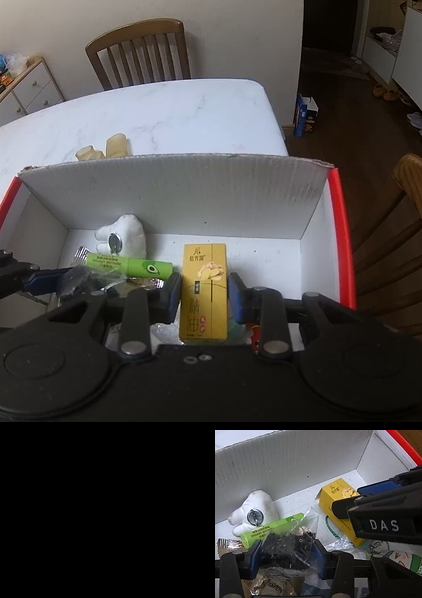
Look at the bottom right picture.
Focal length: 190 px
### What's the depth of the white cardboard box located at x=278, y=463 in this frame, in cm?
18.8 centimetres

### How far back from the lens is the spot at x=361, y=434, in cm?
21.9 centimetres

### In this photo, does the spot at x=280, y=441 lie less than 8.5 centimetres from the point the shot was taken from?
No

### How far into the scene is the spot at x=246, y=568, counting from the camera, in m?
0.093 metres

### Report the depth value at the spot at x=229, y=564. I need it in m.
0.082 metres

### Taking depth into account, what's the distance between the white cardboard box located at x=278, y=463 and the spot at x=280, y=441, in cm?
3.0 centimetres

